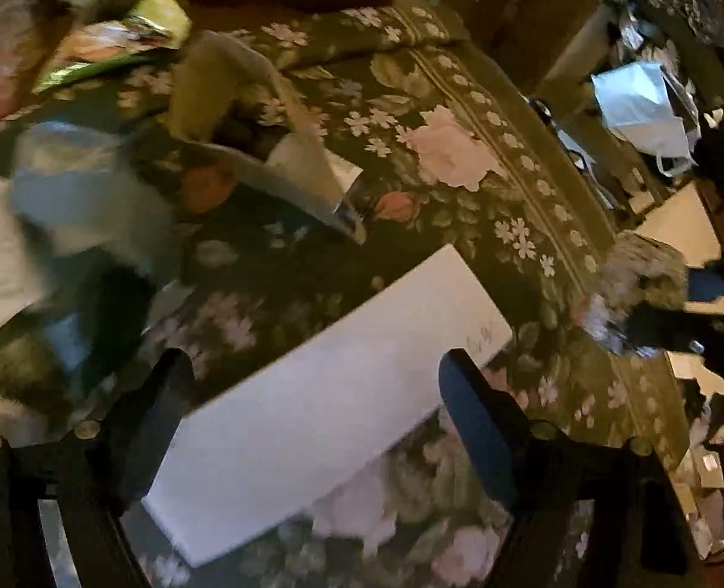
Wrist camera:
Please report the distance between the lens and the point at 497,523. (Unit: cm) 14.5 cm.
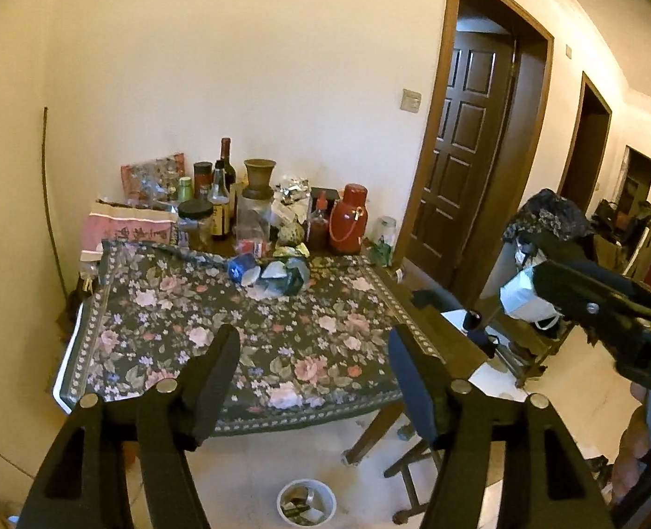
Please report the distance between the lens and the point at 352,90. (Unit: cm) 87.4 cm.
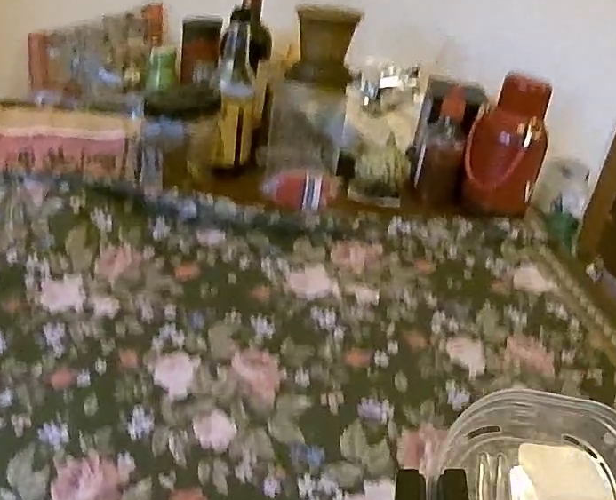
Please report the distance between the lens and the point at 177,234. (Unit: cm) 60.8 cm.
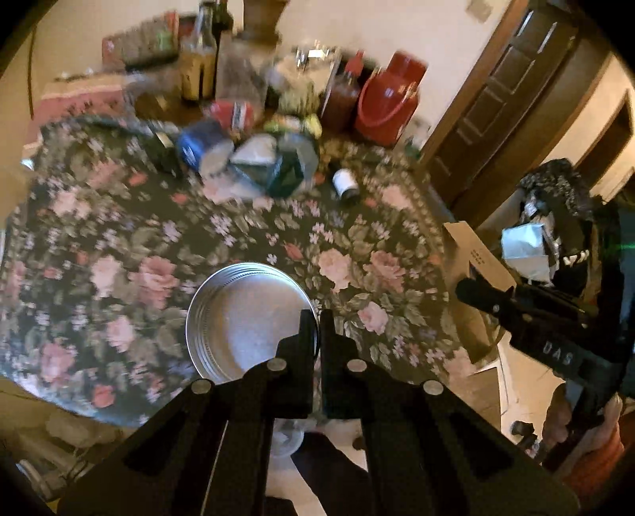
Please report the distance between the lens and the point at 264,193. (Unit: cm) 29.4 cm.
